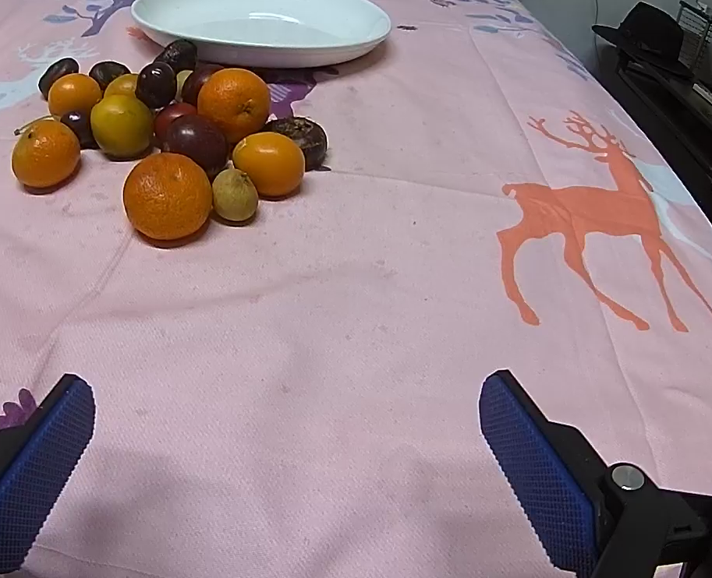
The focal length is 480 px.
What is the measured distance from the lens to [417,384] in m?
0.183

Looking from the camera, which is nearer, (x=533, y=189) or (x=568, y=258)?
(x=568, y=258)

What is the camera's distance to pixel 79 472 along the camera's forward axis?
5.04 inches

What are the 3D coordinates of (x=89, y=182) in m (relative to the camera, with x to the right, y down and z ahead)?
(-0.150, -0.058, 0.236)

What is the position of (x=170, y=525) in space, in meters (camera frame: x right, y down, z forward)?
(-0.054, 0.074, 0.126)

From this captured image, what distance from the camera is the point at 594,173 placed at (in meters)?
0.329

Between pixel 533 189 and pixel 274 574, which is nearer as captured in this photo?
pixel 274 574

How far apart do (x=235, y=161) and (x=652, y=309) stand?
25.2 centimetres

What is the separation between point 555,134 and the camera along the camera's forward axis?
361 mm

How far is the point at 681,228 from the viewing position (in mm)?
307

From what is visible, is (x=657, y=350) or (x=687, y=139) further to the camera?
(x=687, y=139)

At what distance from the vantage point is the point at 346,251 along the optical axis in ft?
0.770

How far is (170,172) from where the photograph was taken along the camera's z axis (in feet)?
0.674

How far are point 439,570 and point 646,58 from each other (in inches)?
51.70

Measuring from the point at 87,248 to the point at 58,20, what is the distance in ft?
1.314

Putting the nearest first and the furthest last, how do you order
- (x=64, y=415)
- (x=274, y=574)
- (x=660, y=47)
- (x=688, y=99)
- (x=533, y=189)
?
(x=64, y=415), (x=274, y=574), (x=533, y=189), (x=688, y=99), (x=660, y=47)

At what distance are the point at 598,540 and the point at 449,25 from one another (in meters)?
0.591

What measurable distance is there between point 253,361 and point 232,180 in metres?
0.099

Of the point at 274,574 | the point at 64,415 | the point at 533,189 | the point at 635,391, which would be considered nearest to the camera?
the point at 64,415

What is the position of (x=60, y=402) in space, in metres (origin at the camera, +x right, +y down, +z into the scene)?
(-0.061, 0.025, 0.085)

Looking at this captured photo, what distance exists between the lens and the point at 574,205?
297 millimetres

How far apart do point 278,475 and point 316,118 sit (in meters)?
0.254

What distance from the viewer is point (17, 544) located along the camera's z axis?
0.060 metres
